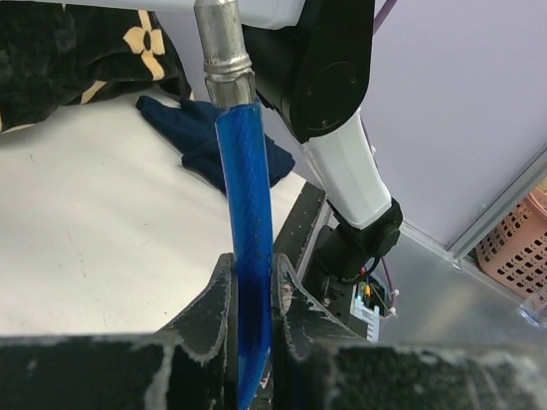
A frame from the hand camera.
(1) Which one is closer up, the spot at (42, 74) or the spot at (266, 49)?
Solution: The spot at (266, 49), I think.
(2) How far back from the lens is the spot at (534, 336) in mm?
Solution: The spot at (534, 336) sits about 715 millimeters away.
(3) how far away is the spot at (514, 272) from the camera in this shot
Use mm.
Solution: Looks like 783 millimeters.
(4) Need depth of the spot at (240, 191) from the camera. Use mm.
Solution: About 109 millimeters.
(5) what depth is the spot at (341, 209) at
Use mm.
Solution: That's 425 millimeters.
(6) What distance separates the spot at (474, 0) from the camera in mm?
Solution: I'd say 628 millimeters.
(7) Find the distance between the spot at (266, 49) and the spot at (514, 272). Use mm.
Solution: Roughly 758 millimeters.
